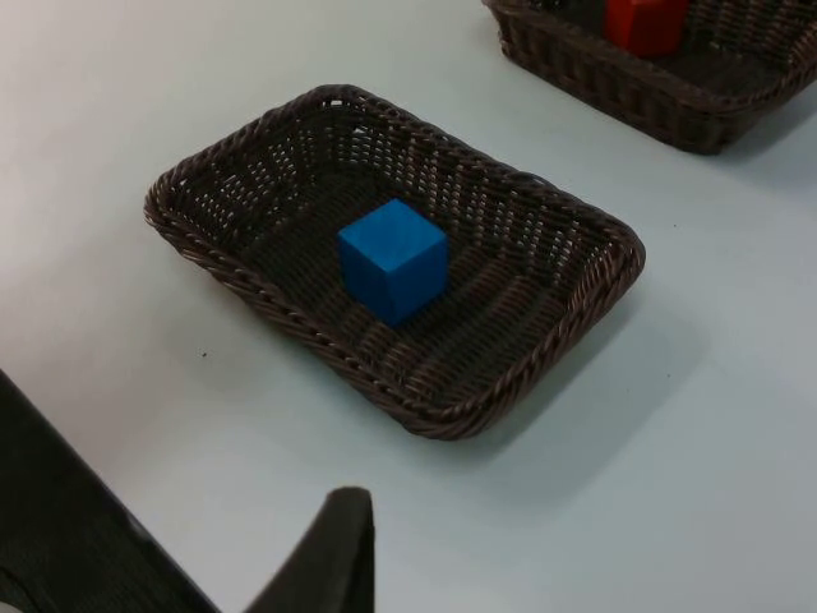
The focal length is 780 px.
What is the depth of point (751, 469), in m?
0.432
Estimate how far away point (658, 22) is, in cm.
65.3
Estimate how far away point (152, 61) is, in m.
0.741
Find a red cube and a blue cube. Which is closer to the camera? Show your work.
Red cube: at (645, 23), depth ≈ 65.1 cm
Blue cube: at (392, 259), depth ≈ 46.5 cm
Depths: 46.5 < 65.1
Answer: blue cube
